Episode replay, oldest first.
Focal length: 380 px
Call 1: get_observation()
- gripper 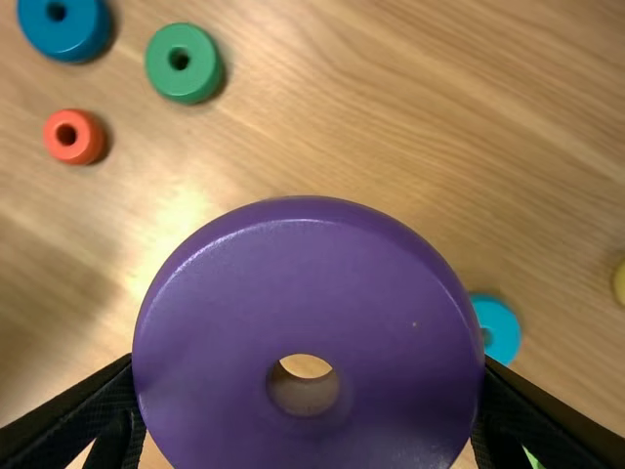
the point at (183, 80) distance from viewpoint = 0.281 m.
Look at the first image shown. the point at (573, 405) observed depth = 0.309 m.
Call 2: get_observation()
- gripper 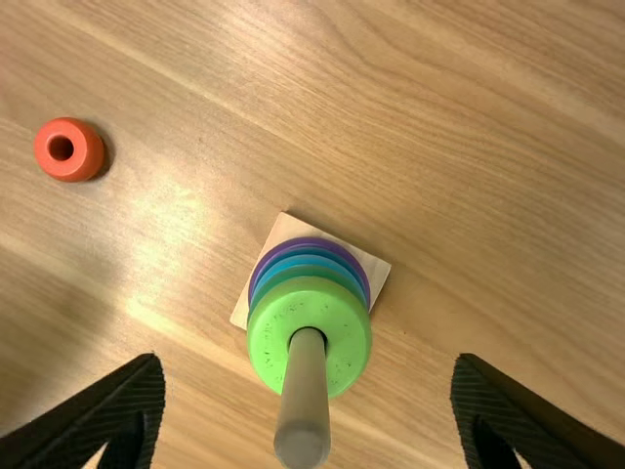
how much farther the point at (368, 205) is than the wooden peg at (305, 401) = 0.167 m.
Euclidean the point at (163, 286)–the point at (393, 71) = 0.223 m.
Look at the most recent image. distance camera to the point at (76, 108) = 0.267 m.
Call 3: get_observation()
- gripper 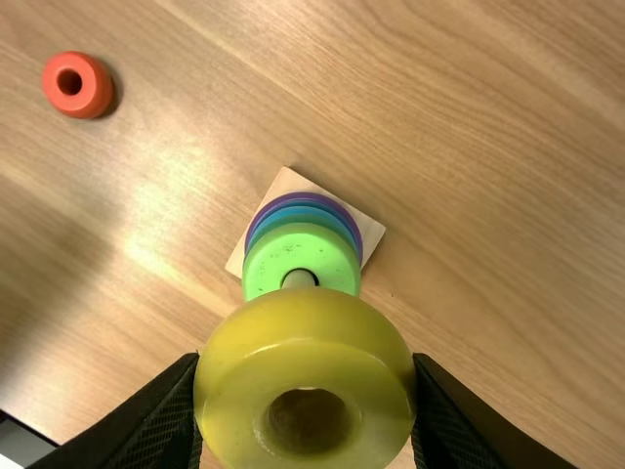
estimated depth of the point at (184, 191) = 0.279 m.
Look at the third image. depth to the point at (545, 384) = 0.296 m.
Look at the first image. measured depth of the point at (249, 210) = 0.079 m.
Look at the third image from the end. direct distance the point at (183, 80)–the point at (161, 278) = 0.247 m.
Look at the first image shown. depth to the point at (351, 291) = 0.075 m.
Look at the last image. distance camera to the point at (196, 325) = 0.295 m.
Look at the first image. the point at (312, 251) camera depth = 0.073 m.
